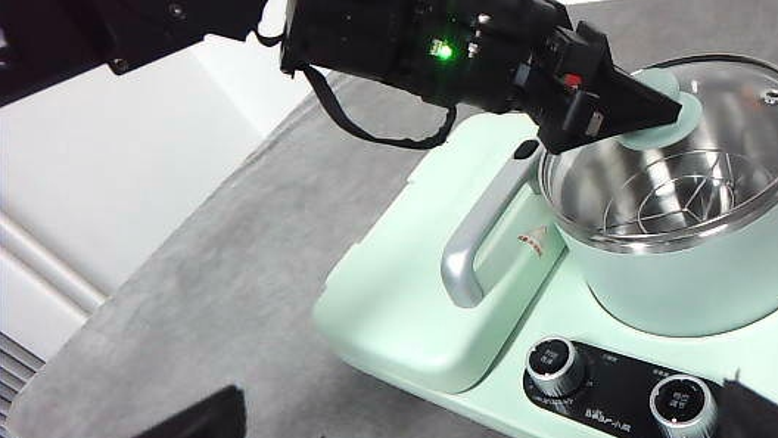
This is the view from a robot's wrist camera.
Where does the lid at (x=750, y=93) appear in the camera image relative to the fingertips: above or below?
above

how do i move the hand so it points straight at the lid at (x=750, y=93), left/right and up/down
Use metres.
right 0.158 / up 0.013

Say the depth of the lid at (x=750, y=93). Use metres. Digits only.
0.393

